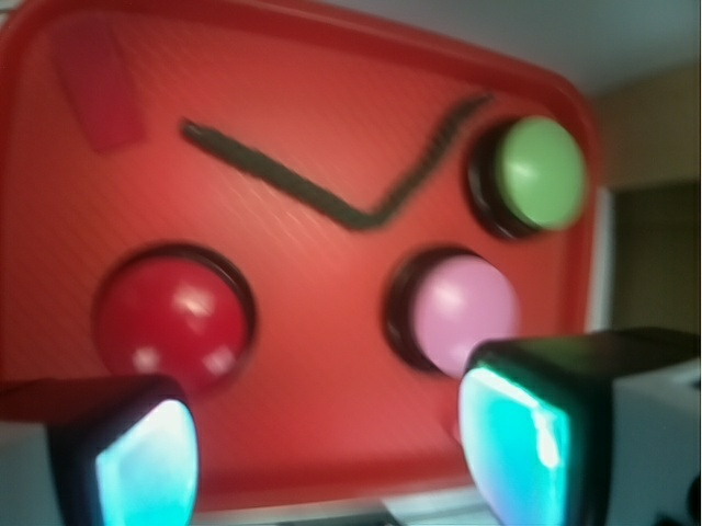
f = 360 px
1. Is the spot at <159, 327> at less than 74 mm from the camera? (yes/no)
no
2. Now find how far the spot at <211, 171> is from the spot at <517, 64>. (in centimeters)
21.5 cm
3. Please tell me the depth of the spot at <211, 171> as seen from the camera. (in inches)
7.9 in
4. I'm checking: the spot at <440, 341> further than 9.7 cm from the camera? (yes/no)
yes
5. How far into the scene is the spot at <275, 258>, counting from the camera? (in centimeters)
21.2 cm
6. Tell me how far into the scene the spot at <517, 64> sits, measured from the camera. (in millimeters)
237 mm
